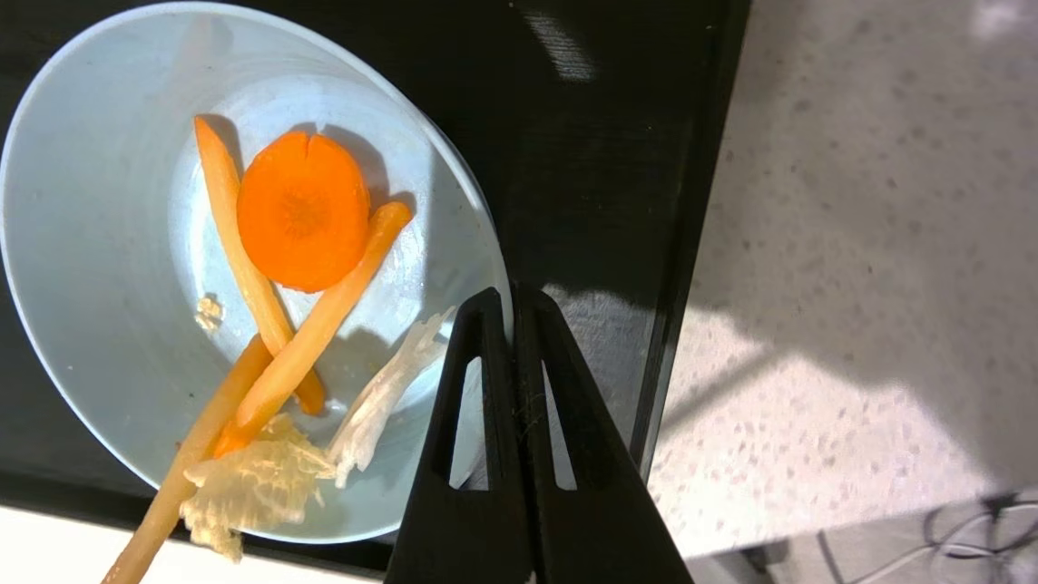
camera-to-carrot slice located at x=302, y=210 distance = 5.8 inches
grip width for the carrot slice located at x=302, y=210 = 1.4 inches
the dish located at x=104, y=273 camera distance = 6.2 inches
